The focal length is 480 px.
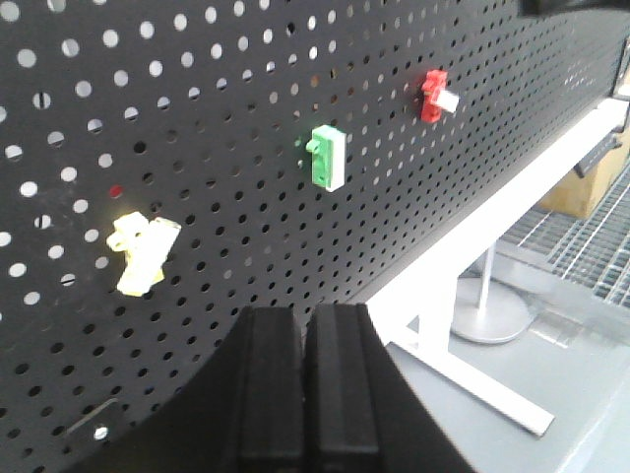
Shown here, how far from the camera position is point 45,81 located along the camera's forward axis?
0.187m

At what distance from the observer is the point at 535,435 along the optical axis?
47.17 inches

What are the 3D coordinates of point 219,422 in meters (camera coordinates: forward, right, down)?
(0.069, -0.012, 0.029)

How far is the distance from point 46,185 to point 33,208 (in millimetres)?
11

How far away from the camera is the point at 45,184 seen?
0.200m

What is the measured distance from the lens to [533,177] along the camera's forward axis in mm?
595

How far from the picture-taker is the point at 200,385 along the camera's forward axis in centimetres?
7.8

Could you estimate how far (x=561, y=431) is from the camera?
1.202 metres

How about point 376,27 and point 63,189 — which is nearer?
point 63,189

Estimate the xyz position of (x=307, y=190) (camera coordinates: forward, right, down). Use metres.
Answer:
(0.313, 0.002, -0.016)

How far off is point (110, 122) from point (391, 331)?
308mm

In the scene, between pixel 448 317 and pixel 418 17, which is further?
pixel 448 317

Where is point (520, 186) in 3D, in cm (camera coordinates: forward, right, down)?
(57.8, 25.5, -3.4)

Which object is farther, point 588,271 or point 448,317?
point 588,271

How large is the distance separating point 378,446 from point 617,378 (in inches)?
61.25

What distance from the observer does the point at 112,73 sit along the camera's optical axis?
20.3 centimetres

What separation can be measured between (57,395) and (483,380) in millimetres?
1279

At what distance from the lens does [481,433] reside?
4.000 ft

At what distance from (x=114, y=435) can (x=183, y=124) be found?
0.575 ft

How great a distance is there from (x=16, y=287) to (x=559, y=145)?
0.650 metres

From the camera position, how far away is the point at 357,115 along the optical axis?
0.324m

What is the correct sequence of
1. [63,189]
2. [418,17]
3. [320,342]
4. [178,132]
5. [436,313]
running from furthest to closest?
[436,313], [418,17], [178,132], [63,189], [320,342]

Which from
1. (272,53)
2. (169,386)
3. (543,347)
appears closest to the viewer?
(272,53)
